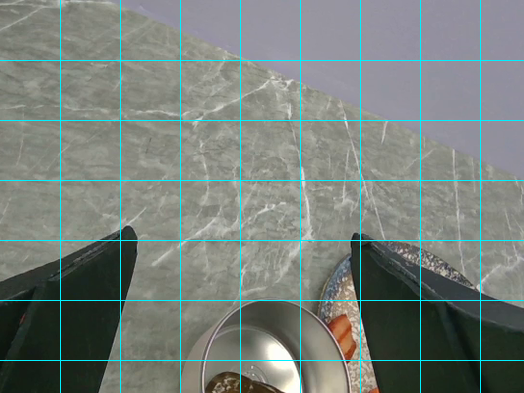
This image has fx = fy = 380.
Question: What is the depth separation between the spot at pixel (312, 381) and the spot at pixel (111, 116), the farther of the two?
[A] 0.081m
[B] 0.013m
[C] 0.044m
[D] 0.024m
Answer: [A]

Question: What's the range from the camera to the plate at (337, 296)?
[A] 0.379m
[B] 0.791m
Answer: [A]

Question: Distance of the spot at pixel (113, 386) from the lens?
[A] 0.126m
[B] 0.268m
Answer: [B]

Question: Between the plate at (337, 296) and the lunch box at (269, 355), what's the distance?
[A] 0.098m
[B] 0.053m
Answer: [A]

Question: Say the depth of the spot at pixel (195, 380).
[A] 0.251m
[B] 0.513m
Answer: [A]

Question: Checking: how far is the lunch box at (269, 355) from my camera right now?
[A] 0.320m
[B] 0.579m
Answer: [A]

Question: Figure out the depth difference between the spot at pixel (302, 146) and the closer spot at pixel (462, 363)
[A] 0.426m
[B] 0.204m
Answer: [A]

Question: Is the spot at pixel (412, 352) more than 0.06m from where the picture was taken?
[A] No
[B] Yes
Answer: [B]

